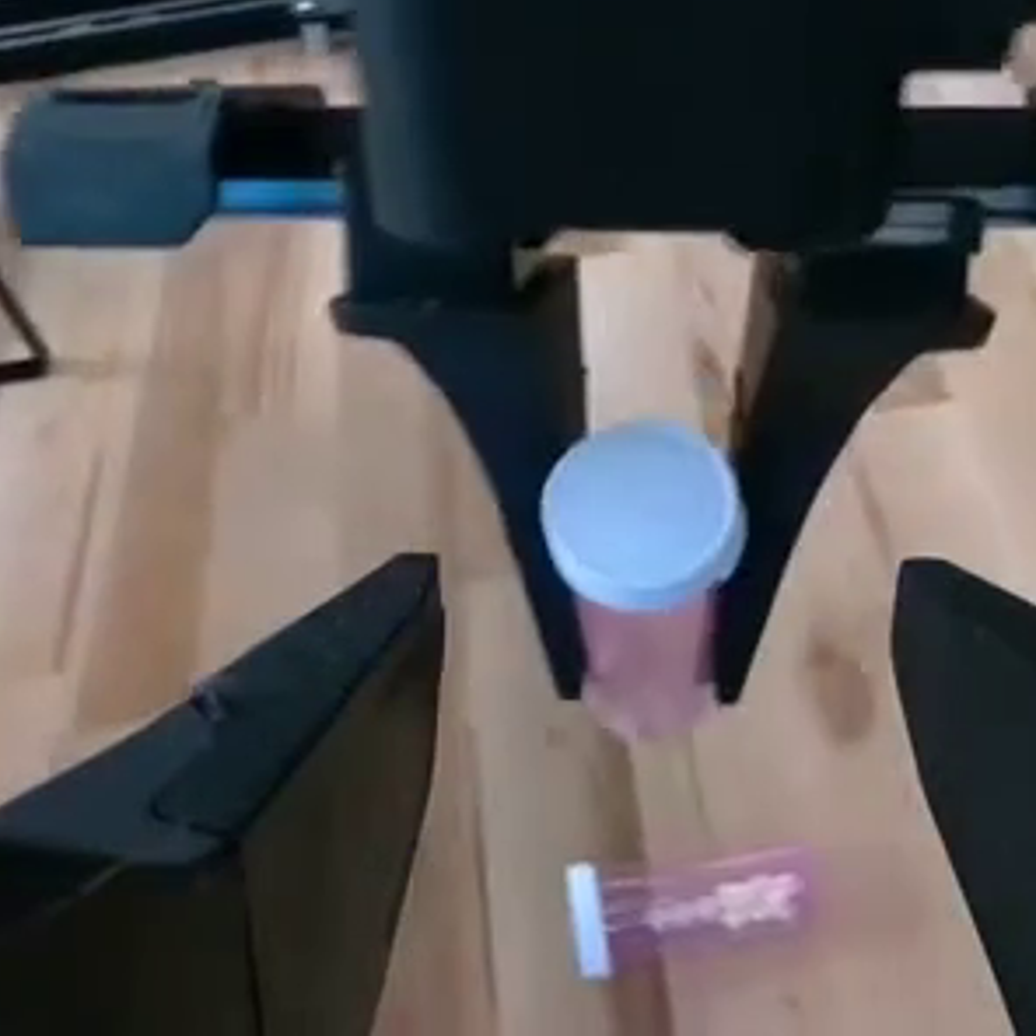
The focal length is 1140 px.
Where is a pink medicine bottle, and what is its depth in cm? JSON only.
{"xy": [638, 495], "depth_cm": 14.9}
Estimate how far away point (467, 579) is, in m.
0.372
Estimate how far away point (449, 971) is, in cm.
29.6
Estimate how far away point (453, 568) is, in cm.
37.6
